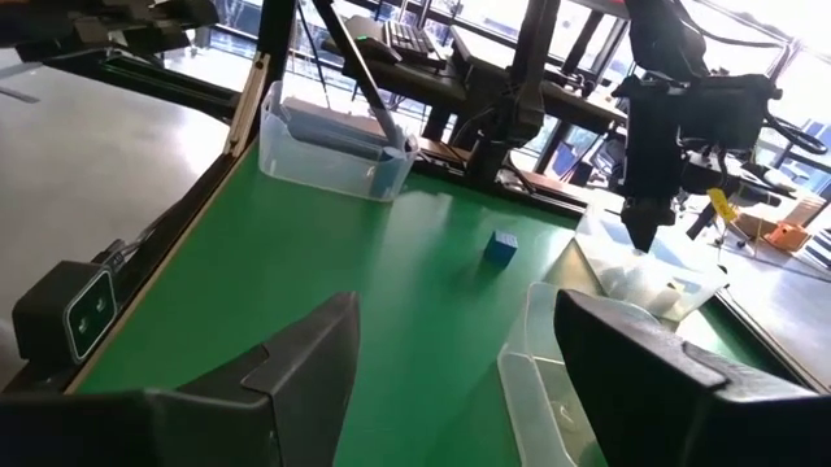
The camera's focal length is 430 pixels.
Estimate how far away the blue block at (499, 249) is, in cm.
53.1
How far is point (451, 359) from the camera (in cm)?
37.0
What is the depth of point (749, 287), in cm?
310.5
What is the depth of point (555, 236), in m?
0.664
